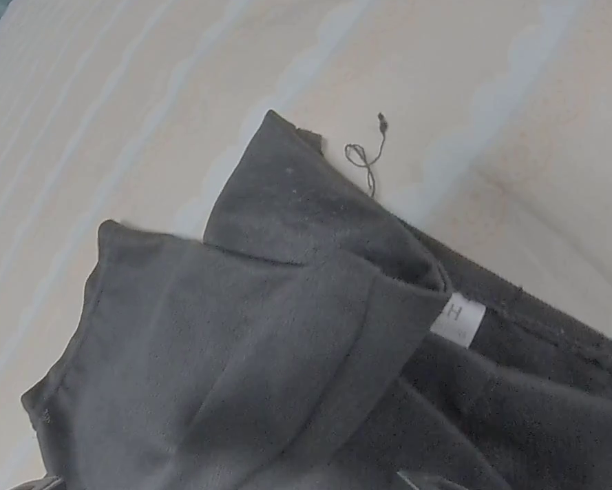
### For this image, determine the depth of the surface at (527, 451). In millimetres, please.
About 83 millimetres from the camera.

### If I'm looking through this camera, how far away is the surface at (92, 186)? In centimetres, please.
It's roughly 20.8 centimetres from the lens.

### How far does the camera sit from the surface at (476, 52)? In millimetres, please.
About 132 millimetres.

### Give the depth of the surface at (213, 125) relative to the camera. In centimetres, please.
About 17.4 centimetres from the camera.

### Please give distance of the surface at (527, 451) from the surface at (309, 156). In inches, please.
About 4.6 inches apart.

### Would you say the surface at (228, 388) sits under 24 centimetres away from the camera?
Yes.

